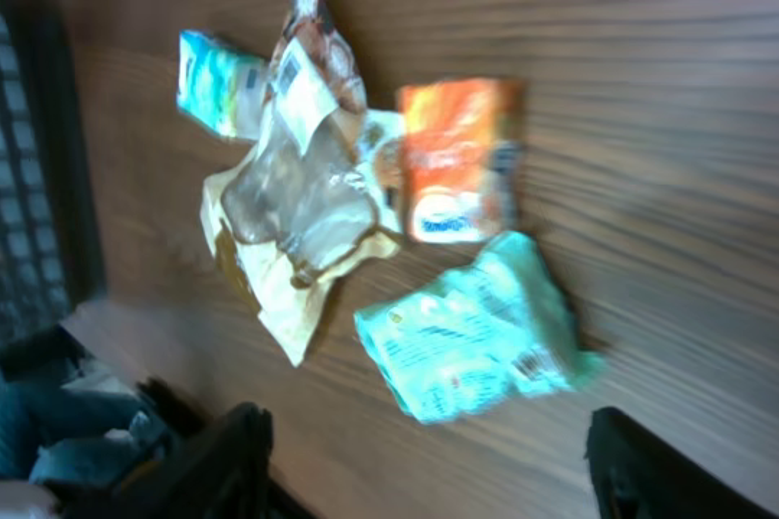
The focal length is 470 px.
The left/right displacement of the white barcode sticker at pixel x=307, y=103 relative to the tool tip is 7.2 cm left.
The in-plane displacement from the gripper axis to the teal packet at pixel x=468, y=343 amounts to 1.3 cm right and 6.6 cm down.
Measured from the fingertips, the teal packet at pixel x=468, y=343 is 14.2 cm away.
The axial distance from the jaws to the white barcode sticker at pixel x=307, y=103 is 18.8 cm.
